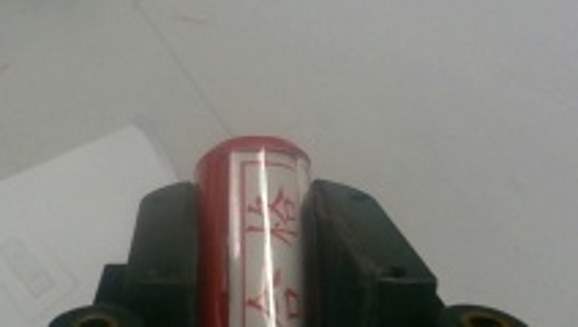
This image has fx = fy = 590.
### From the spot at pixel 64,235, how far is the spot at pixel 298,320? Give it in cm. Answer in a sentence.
The real-world distance between the spot at pixel 64,235 and the spot at pixel 298,320 is approximately 16.7 cm.

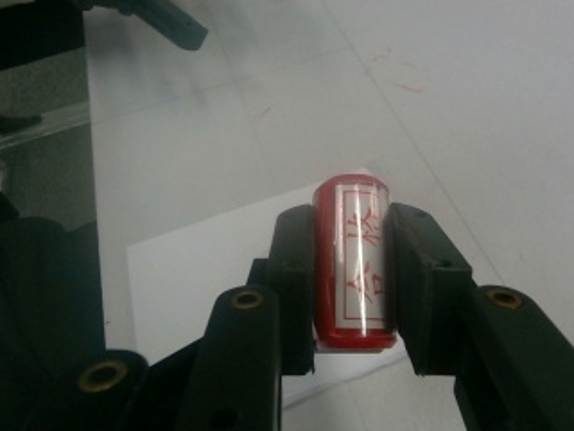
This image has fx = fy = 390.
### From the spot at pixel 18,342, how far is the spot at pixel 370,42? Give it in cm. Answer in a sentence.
The real-world distance between the spot at pixel 18,342 and the spot at pixel 370,42 is approximately 34.1 cm.

